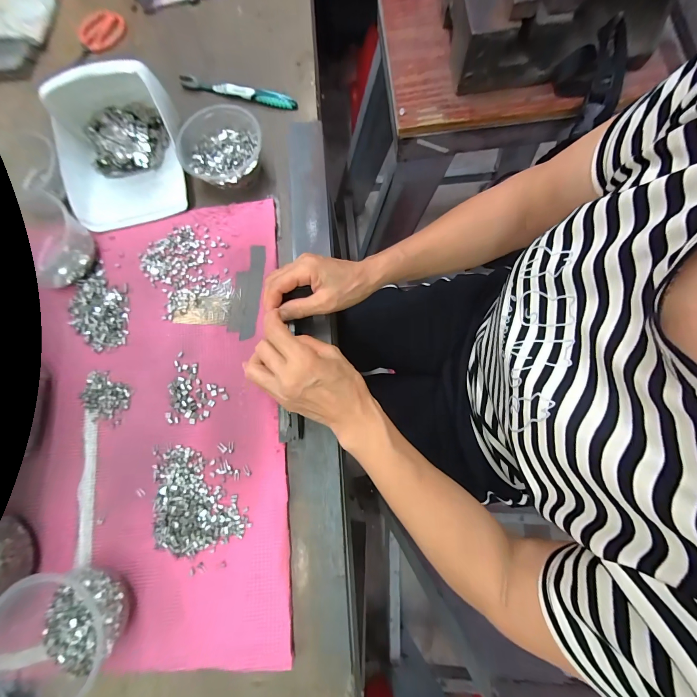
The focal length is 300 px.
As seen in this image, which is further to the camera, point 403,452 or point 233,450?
point 233,450

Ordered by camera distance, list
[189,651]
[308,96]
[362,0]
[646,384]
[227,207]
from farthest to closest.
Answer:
[362,0], [308,96], [227,207], [189,651], [646,384]

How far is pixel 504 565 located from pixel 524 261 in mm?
259

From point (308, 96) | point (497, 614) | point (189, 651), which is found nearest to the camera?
point (497, 614)

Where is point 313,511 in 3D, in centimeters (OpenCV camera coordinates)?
(-4.0, 18.2, 33.6)

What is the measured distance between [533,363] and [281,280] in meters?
0.246

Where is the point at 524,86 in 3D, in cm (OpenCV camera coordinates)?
(26.6, -39.6, 45.5)

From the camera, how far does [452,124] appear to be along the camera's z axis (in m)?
0.468

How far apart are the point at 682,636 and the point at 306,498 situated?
0.934 feet

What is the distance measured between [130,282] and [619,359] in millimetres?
502

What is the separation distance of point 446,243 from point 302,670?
1.549 ft

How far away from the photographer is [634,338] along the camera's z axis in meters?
0.182

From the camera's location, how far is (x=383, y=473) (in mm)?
280

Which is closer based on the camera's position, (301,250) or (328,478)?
(328,478)

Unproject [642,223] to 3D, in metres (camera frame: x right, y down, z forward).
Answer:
(0.180, -0.077, 0.184)

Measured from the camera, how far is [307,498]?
0.337 m

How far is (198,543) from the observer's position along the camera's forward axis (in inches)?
12.65

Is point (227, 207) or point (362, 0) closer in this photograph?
point (227, 207)

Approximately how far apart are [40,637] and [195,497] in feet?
0.653

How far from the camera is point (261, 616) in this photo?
0.307 meters

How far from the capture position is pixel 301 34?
45.3 centimetres

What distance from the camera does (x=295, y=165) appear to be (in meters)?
0.414

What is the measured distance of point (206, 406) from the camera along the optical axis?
35.2cm
